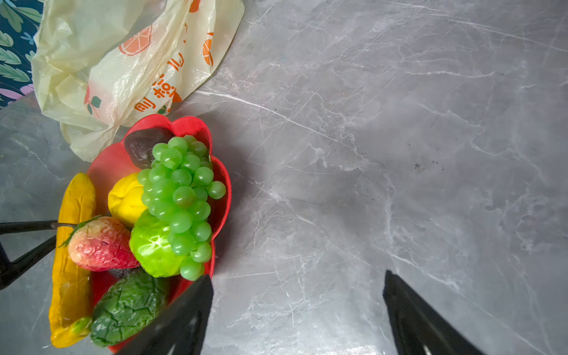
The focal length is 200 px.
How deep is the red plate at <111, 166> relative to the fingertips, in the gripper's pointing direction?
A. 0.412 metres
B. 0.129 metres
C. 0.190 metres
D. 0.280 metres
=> C
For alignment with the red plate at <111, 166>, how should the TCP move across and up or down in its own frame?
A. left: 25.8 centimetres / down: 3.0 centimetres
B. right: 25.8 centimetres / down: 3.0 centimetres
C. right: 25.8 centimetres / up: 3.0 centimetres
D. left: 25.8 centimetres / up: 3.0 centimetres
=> A
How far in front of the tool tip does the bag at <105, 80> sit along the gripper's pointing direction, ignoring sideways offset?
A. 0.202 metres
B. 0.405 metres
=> A
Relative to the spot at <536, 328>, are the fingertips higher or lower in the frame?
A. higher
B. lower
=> A
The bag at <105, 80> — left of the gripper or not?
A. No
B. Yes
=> B
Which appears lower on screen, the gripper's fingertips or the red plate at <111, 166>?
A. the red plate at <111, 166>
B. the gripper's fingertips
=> B
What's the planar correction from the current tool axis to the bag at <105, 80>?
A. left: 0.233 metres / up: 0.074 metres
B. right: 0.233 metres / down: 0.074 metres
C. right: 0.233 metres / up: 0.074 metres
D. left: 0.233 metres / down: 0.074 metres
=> A
